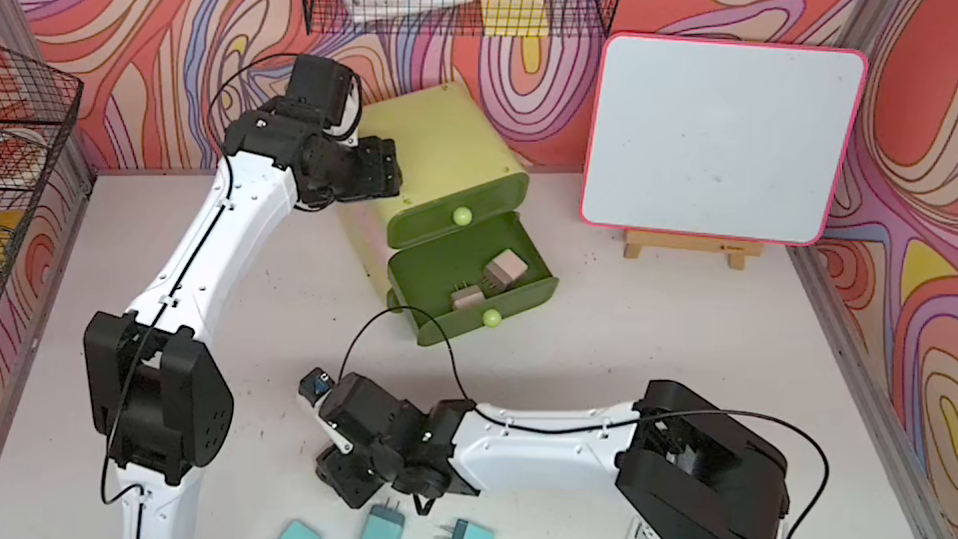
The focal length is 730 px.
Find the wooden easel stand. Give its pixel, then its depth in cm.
(636, 242), 109.8 cm
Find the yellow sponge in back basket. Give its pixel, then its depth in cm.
(527, 8), 91.9 cm
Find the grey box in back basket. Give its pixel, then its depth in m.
(395, 0), 0.908 m
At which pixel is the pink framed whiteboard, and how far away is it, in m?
(689, 134), 1.027 m
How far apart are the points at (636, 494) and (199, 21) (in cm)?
86.4
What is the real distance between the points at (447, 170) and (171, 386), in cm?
48.4
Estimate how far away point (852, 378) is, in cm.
100.5
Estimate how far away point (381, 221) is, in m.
0.890
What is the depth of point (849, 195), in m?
1.093
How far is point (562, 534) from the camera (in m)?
0.855
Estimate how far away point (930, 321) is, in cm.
92.8
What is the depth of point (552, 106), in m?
1.176
